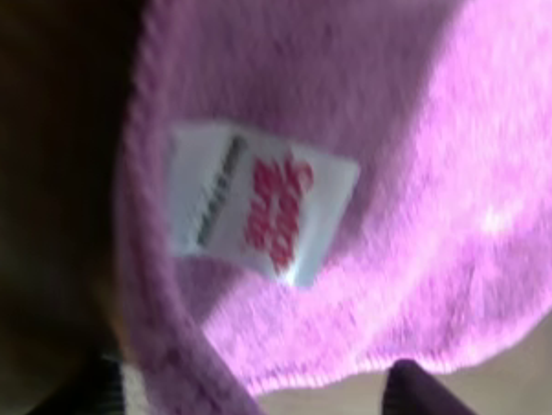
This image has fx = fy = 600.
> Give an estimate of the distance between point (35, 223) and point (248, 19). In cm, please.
Estimated: 3.6 centimetres.
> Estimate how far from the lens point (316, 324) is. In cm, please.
12.7 centimetres.
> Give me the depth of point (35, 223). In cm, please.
Roughly 7.0 centimetres from the viewpoint.
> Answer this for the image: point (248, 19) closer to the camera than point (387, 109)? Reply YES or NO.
YES
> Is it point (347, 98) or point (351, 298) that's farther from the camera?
Farther: point (351, 298)
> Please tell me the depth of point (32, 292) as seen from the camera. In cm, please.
The camera is 7.6 centimetres from point (32, 292).
